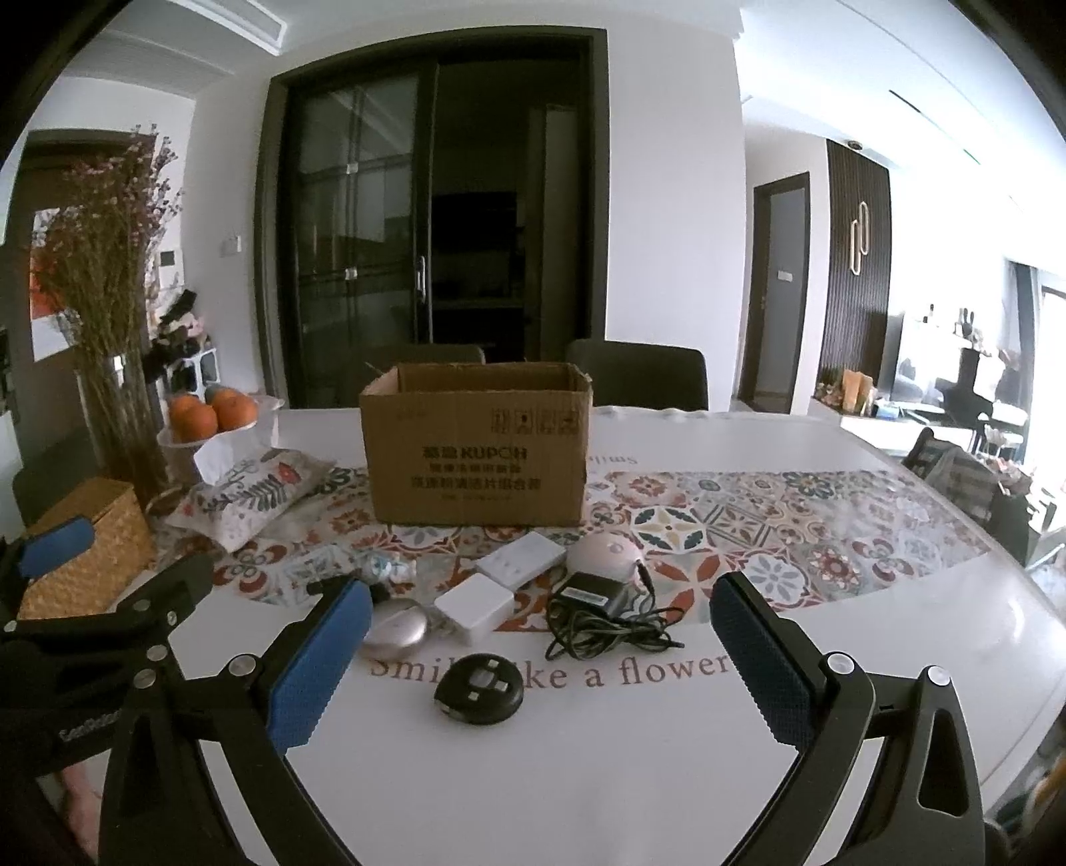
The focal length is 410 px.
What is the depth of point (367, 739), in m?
0.210
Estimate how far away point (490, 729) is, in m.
0.229
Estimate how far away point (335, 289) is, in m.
1.589
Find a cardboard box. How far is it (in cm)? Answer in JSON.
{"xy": [464, 443], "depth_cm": 39.9}
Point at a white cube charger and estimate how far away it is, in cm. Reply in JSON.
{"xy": [479, 605], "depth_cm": 30.7}
